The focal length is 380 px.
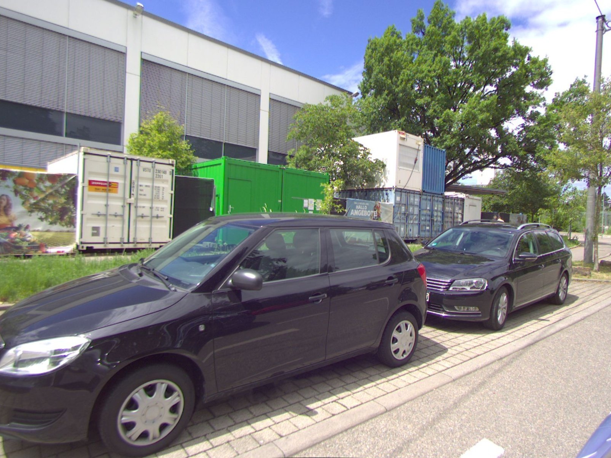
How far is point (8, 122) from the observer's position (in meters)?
16.4

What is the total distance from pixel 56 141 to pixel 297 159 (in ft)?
35.9

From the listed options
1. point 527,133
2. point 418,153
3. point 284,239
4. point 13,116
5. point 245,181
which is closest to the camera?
point 284,239

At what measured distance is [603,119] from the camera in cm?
1070

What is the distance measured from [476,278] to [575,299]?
3.80 meters

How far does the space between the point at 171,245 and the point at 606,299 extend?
839cm

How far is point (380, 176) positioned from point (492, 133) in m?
8.52

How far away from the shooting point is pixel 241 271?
4.32 m

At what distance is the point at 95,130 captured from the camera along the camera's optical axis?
18575mm

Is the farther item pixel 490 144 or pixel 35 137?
pixel 490 144

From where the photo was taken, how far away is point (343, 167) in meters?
18.1

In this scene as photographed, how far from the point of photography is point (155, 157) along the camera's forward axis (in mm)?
11268

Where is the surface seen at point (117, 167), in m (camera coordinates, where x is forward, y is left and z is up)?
(10.61, 5.18, 1.63)

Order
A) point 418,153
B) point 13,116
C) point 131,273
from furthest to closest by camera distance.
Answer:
point 418,153 → point 13,116 → point 131,273

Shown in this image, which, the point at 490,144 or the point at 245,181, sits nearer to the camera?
the point at 245,181

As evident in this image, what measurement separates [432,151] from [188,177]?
14114mm

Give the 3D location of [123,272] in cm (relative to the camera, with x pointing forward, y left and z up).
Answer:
(301, 142, -33)

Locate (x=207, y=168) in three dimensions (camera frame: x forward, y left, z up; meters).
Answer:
(13.53, 3.45, 2.08)

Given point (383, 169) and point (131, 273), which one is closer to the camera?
point (131, 273)

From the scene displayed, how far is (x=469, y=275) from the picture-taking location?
5015 millimetres

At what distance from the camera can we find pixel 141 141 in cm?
1355

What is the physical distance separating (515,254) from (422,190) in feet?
49.8

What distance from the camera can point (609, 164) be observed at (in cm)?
1102
